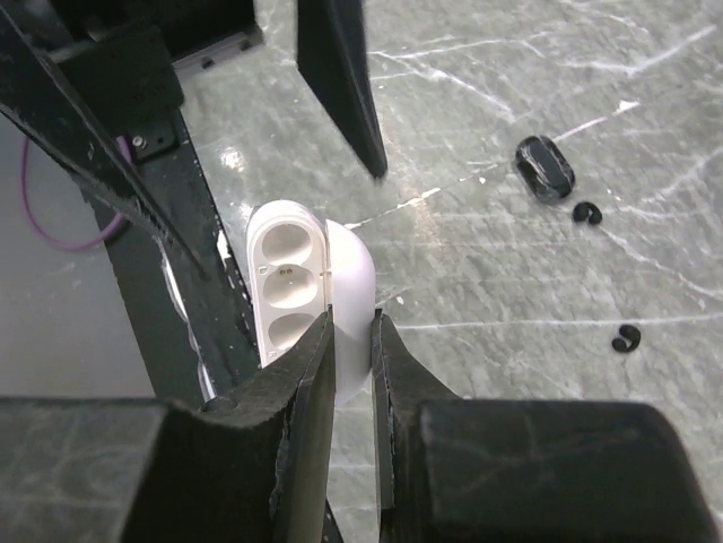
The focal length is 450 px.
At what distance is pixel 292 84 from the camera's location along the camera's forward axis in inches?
18.35

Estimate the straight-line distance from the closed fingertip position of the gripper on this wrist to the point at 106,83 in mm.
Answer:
135

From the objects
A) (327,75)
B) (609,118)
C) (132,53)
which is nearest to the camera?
(132,53)

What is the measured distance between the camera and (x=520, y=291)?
417 mm

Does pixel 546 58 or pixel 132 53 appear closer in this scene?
pixel 132 53

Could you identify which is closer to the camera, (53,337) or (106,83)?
(106,83)

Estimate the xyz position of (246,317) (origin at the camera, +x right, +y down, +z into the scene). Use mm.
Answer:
(-119, 47, 431)

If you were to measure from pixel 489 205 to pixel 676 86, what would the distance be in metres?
0.222

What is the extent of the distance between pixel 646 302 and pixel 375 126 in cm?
34.4

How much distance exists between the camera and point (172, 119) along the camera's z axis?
0.468 meters

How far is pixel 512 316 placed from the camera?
1.359 feet

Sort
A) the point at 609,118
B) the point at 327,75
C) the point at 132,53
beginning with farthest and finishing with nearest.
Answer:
the point at 609,118 > the point at 327,75 > the point at 132,53

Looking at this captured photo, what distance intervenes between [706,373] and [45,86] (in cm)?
50.1

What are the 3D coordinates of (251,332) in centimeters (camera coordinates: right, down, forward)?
(-11.4, 6.0, 42.8)

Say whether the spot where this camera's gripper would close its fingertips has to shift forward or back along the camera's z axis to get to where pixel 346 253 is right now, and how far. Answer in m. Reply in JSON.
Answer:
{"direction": "back", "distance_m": 0.020}

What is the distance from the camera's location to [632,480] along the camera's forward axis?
30 millimetres

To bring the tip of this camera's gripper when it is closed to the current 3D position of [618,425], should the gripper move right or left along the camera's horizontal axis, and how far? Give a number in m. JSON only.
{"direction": "right", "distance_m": 0.024}

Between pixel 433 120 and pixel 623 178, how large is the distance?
19.3 cm

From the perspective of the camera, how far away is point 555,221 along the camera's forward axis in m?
0.425

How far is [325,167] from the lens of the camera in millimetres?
449

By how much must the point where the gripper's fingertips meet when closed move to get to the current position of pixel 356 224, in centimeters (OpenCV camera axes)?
(-0.8, -6.2, 28.9)

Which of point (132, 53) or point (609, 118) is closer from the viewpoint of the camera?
point (132, 53)

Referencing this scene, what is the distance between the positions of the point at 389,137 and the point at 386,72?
0.234ft

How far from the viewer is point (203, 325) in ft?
1.414

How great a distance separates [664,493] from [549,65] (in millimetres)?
502

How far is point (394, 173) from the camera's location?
1.455 ft

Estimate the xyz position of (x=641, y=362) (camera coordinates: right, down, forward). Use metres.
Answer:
(0.246, 0.085, 0.400)
